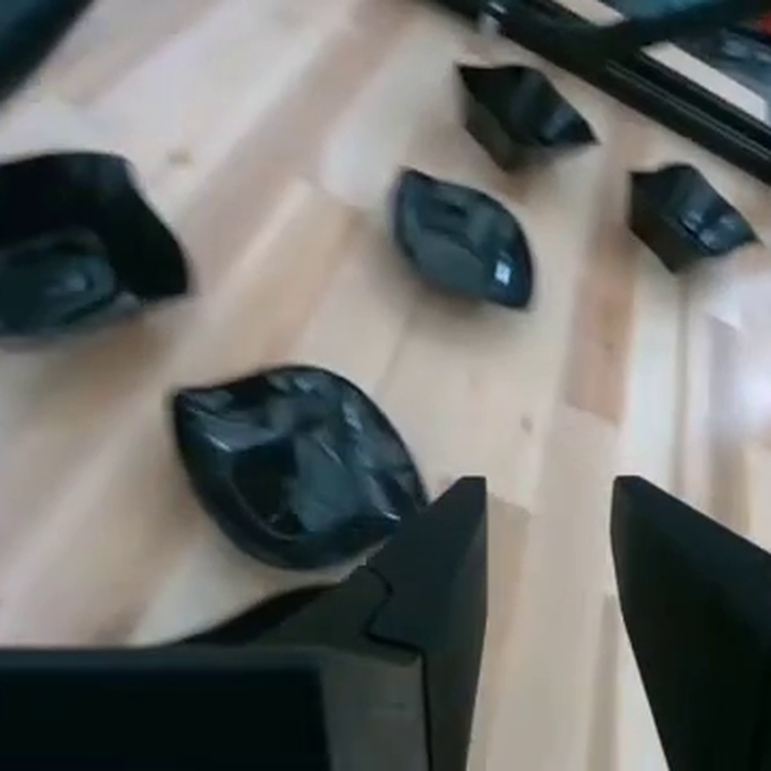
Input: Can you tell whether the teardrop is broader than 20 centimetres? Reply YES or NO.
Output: NO
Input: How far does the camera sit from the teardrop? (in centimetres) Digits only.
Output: 27.3
